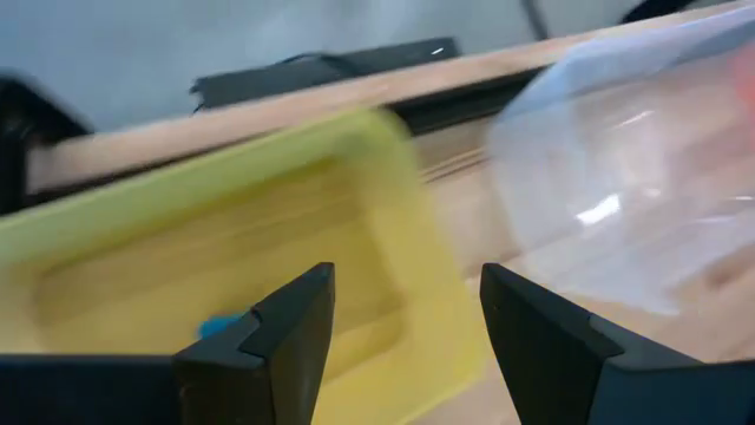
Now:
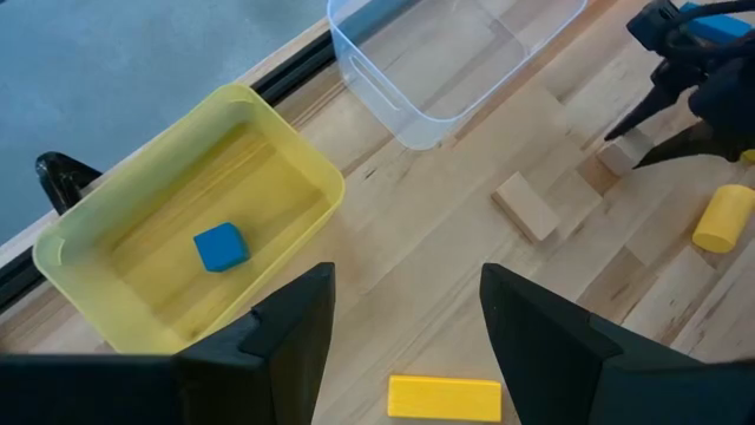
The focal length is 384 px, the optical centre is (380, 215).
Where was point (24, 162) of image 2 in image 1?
out of view
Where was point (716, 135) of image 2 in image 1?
out of view
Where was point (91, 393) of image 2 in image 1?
on the gripper
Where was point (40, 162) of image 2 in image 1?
out of view
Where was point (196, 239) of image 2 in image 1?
[198, 330]
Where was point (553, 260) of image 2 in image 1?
out of view
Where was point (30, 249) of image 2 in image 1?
out of view
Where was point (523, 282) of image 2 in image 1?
on the gripper
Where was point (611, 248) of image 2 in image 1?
out of view
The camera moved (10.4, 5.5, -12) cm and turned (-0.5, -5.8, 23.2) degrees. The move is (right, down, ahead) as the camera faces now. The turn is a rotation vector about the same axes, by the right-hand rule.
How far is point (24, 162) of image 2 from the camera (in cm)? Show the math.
In image 1: out of view, so can't triangulate
Estimated depth ≈ 111.8 cm
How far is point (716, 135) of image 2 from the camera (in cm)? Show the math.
In image 1: out of view, so can't triangulate
Estimated depth ≈ 30.6 cm
